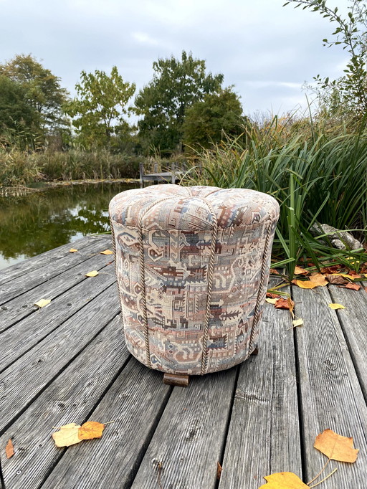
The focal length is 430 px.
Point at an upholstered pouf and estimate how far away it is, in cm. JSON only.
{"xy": [191, 273], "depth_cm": 105.8}
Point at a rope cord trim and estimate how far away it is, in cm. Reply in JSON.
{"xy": [209, 289], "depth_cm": 107.8}
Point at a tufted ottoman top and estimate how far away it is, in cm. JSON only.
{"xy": [191, 207], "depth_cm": 102.1}
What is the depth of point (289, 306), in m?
1.55
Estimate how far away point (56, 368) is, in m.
1.23
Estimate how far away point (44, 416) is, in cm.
105.5
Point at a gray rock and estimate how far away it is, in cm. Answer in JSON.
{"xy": [336, 236], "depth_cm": 195.8}
